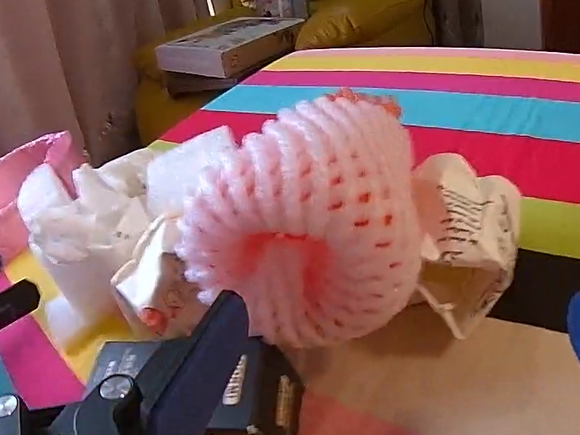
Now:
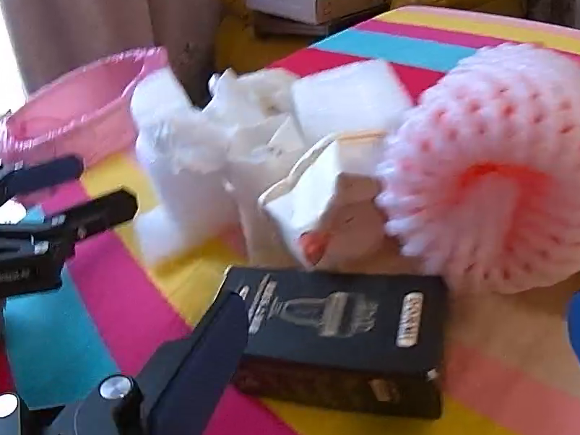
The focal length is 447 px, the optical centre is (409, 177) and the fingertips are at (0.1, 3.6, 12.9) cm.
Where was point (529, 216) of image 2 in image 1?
[322, 274]
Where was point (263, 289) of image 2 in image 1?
[125, 361]
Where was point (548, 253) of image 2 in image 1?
[350, 308]
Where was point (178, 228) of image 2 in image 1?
[78, 310]
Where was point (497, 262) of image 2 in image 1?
[303, 321]
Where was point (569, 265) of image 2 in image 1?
[376, 315]
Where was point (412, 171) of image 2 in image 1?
[201, 248]
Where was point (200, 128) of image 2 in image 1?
[65, 221]
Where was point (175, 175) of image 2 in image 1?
[56, 265]
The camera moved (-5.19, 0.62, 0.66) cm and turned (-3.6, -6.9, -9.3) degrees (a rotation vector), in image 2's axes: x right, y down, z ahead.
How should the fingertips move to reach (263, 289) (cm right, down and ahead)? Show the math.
In image 1: (125, 361)
Lens distortion: too large to triangulate
Estimated depth ≈ 14.9 cm
Right of the camera ≈ -5.2 cm
Down from the camera ≈ 4.0 cm
Offset = (right, down, depth) − fingertips = (-5.2, 4.0, 14.9) − (0.1, 3.6, 12.9) = (-5.3, 0.4, 2.0) cm
Would closing now pinch that exact spot? no
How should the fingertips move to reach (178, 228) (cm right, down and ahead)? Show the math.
In image 1: (78, 310)
Lens distortion: too large to triangulate
Estimated depth ≈ 21.2 cm
Right of the camera ≈ -12.2 cm
Down from the camera ≈ 2.7 cm
Offset = (right, down, depth) − fingertips = (-12.2, 2.7, 21.2) − (0.1, 3.6, 12.9) = (-12.3, -0.9, 8.3) cm
Would closing now pinch that exact spot? no
